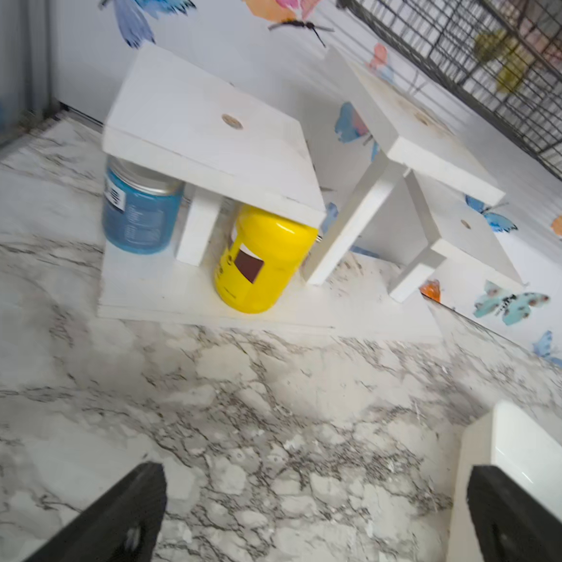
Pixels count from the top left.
### Does the direction the gripper faces take it within 0.7 in of the yellow bottle? Answer yes or no.
No.

### How far sideways must you move the gripper to be aligned with the blue jar? Use inches. Positive means right.
-5.7

### Forward distance along the gripper's pointing direction, fingertips to the blue jar? Use inches.
8.5

### Teleop check — nudging the hand 20 in forward, would it still be short of the yellow bottle? Answer yes or no.
No.

